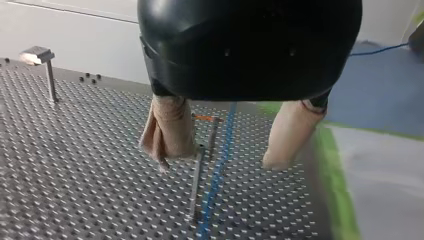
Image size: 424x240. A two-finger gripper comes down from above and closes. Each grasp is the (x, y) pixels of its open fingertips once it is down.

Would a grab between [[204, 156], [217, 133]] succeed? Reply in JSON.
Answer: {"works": true}

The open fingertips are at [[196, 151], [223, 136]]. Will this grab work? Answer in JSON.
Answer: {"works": true}

